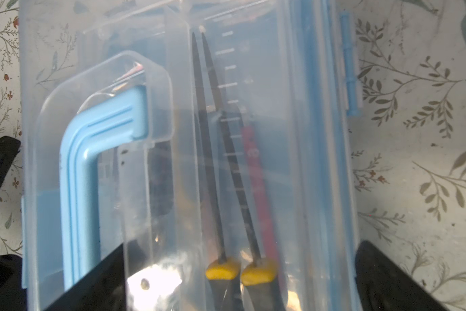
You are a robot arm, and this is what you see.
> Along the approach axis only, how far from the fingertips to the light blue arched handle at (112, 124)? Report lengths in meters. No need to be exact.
0.02 m
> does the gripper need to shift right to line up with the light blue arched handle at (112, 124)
No
